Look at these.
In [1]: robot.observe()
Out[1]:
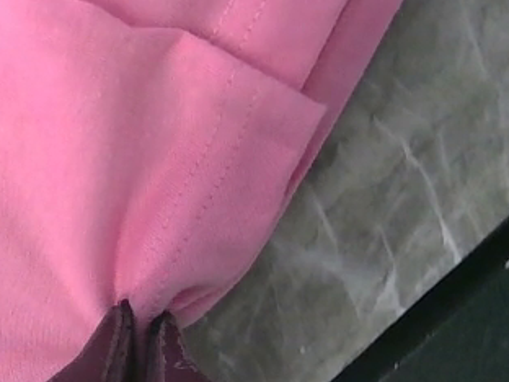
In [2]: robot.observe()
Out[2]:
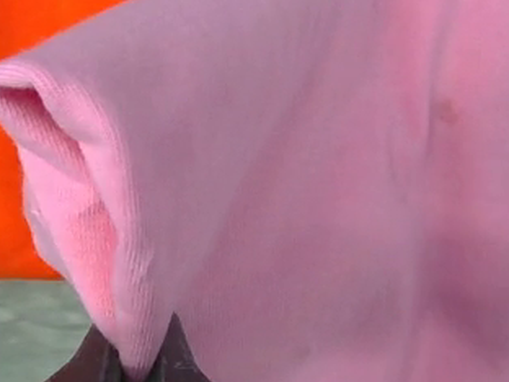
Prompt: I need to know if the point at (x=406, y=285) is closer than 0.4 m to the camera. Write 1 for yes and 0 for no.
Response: 1

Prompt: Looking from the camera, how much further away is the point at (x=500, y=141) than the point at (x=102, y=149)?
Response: 0.123 m

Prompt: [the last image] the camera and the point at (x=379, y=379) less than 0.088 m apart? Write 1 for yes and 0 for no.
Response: 0

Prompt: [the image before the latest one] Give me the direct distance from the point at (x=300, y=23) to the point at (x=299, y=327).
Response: 0.071 m

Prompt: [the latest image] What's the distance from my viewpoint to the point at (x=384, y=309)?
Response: 0.212 m

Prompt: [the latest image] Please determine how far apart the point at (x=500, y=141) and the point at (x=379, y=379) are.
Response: 0.087 m

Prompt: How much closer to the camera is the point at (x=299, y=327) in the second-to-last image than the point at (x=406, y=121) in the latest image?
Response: 0.062 m

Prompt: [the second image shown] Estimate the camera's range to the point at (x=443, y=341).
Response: 0.225 m

